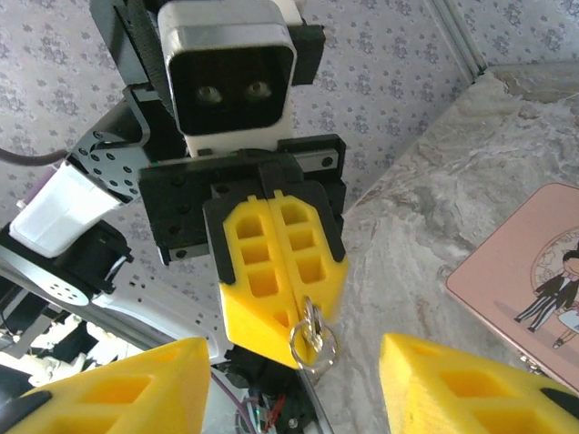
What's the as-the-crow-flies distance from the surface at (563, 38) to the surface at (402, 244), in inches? 18.2 inches
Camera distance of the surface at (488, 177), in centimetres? 59.0 centimetres
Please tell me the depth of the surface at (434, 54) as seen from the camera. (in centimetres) 81.1 centimetres
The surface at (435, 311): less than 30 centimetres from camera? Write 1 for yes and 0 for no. 0
